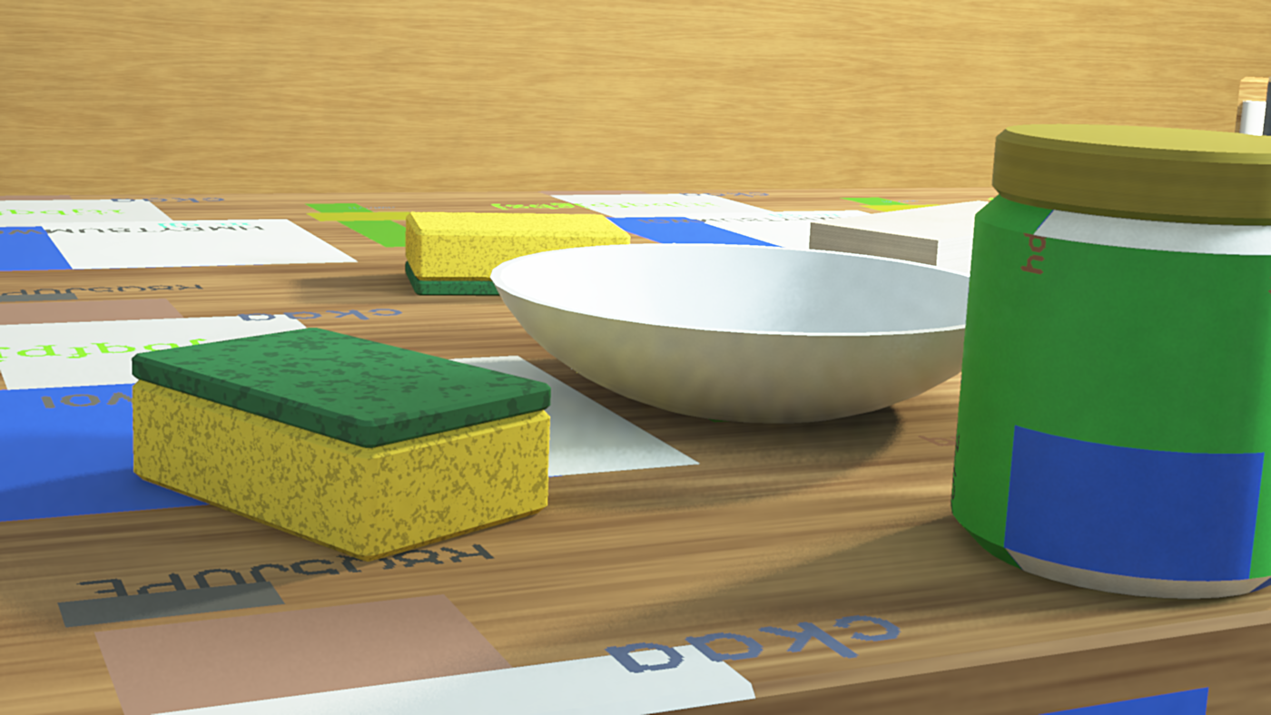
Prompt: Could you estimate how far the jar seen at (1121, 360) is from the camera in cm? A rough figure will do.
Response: 35 cm

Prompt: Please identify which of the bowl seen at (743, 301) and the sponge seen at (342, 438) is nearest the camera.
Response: The sponge

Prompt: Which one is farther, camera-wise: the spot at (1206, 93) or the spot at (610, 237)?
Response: The spot at (1206, 93)

